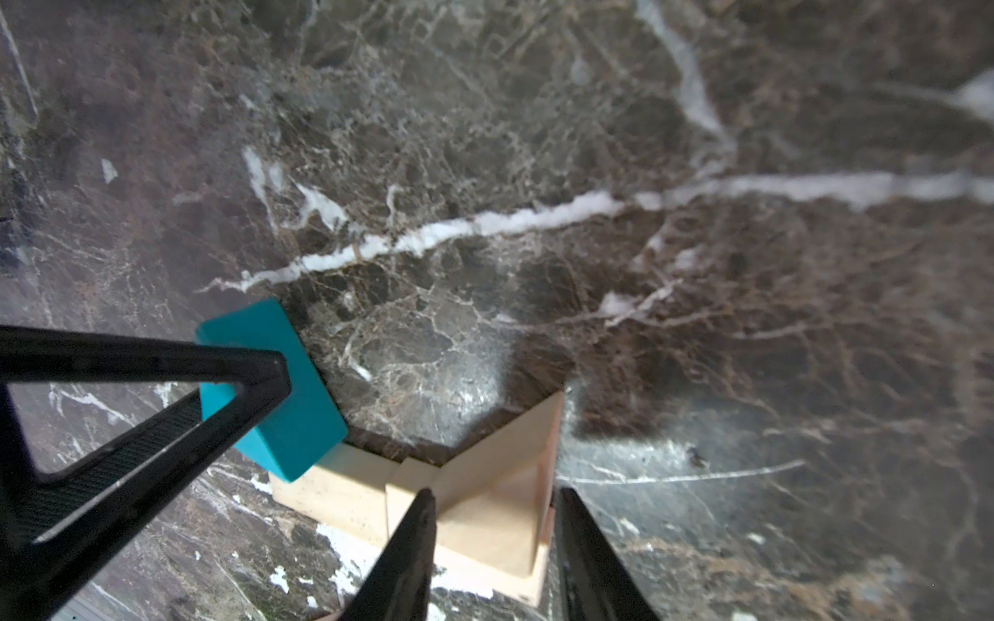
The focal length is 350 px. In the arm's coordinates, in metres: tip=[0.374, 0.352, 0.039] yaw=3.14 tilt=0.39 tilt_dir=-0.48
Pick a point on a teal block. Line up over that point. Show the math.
Teal block: at (302, 430)
Where the gripper would land: (495, 510)
Error right in the image: about -0.080 m
Error up in the image: about -0.001 m
Image right, in the arm's axes = (cos(yaw), sin(yaw)) = (cos(3.14), sin(3.14)) = (-1.000, 0.002)
Image up, in the arm's axes = (-sin(yaw), cos(yaw)) = (-0.002, -1.000)
Move = error right * image right + error up * image up = -0.080 * (-1.000, 0.002) + (-0.001) * (-0.002, -1.000) = (0.080, 0.001) m
Goal = tip + move = (0.374, 0.352) + (0.080, 0.001) = (0.454, 0.353) m
Length of the move = sqrt(0.080^2 + 0.001^2) = 0.080 m
Lined up before the move (within 0.02 m)? 0.080 >= 0.02, so no
